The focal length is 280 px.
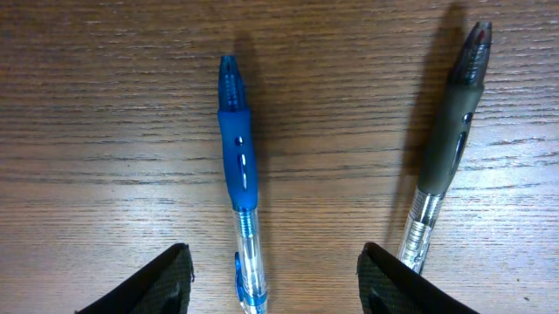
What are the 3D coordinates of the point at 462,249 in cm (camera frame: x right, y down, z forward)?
(8.5, 4.3, 13.1)

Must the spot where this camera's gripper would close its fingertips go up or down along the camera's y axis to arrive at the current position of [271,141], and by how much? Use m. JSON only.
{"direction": "up", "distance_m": 0.040}

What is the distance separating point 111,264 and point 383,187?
5.54 inches

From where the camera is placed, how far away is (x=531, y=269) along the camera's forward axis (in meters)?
0.14

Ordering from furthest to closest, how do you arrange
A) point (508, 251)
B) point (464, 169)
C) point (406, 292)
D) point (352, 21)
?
point (508, 251)
point (464, 169)
point (352, 21)
point (406, 292)

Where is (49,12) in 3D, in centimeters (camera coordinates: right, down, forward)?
(-7.2, -4.5, 8.8)

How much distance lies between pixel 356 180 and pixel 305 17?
0.06 metres

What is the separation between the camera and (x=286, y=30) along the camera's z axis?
0.09m

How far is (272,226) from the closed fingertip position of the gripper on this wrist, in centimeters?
3.3

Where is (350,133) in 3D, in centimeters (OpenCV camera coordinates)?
(2.6, -0.9, 10.5)

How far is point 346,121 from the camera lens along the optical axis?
0.336ft

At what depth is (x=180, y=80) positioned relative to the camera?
3.82 inches

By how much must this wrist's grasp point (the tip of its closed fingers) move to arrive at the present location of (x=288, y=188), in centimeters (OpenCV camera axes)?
(0.4, -2.1, 2.2)

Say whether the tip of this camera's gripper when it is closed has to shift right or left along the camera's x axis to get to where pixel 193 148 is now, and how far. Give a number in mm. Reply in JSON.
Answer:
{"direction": "left", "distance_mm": 33}

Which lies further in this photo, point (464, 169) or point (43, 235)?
point (43, 235)

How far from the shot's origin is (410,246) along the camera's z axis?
0.12 m

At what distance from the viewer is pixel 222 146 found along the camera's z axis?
0.11 meters

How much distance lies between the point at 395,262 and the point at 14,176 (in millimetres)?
153

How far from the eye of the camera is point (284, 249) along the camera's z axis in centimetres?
13.5

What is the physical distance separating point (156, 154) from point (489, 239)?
0.490 ft

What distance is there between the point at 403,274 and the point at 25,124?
140 mm

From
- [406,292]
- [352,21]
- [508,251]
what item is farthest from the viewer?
[508,251]

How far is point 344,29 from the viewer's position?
87 millimetres

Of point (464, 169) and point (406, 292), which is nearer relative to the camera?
point (406, 292)

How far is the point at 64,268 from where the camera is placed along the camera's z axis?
14.9cm
